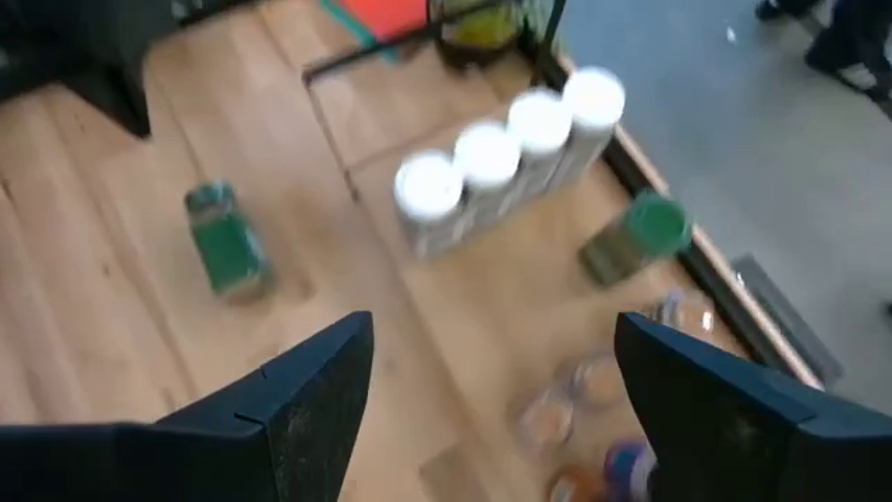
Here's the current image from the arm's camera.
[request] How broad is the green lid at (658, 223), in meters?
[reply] 0.038 m
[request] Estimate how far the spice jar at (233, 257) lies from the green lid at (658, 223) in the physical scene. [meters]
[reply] 0.338 m
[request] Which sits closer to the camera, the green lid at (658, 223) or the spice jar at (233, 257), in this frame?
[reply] The green lid
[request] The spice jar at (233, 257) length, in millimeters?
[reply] 110 mm
